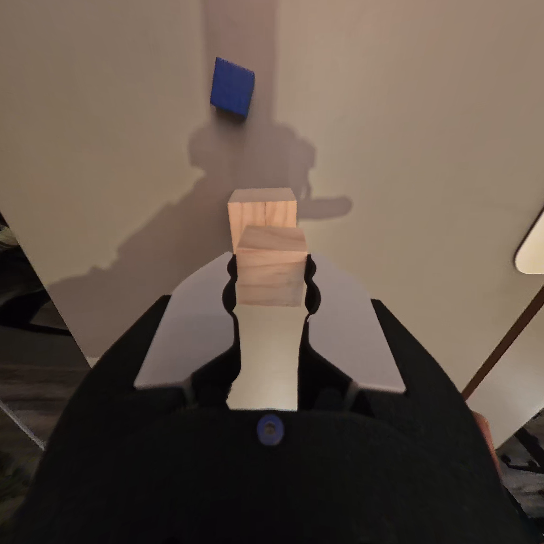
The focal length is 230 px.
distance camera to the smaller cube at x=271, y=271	13.1 centimeters
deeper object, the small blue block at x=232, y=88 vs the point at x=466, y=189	the point at x=466, y=189
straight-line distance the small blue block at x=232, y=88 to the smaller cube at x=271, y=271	12.7 centimeters
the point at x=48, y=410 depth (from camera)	162.4 centimeters
